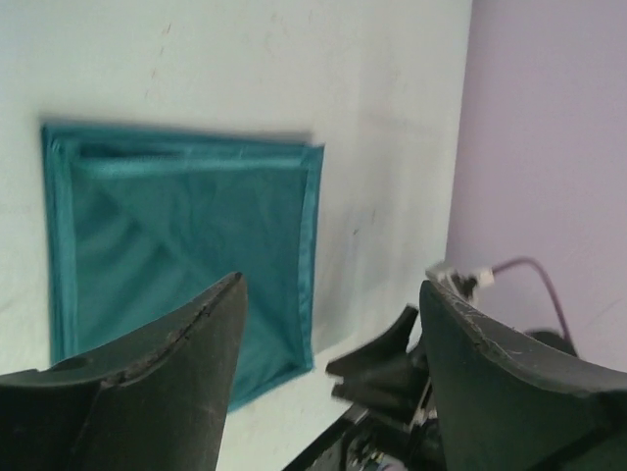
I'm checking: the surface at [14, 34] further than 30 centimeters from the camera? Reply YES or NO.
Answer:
NO.
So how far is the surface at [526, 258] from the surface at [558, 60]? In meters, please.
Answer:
0.357
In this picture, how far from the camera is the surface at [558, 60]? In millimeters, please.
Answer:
705
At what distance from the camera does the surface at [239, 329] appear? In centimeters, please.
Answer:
14.1
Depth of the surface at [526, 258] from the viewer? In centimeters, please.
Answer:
78.1
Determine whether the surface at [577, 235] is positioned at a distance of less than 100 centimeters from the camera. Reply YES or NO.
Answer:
YES.
